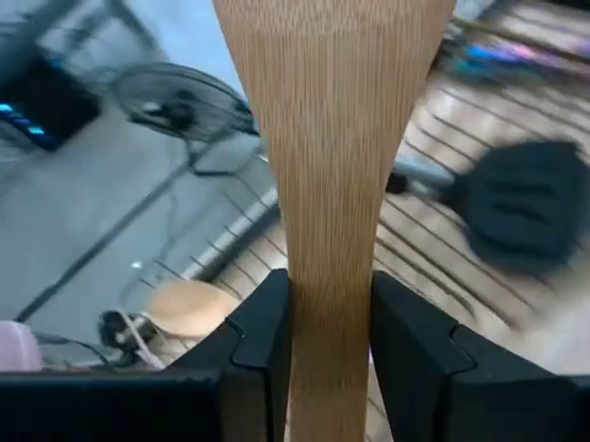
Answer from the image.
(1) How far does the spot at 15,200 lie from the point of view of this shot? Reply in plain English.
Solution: In this image, the depth of the spot at 15,200 is roughly 2.47 metres.
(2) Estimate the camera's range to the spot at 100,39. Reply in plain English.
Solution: Measured from the camera, the spot at 100,39 is 2.63 metres away.
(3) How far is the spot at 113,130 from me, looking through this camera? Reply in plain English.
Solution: The camera depth at the spot at 113,130 is 2.43 metres.
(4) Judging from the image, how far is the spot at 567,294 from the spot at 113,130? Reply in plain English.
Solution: The direct distance between the spot at 567,294 and the spot at 113,130 works out to 2.55 metres.
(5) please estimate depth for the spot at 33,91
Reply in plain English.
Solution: The spot at 33,91 is at a depth of 2.35 metres.
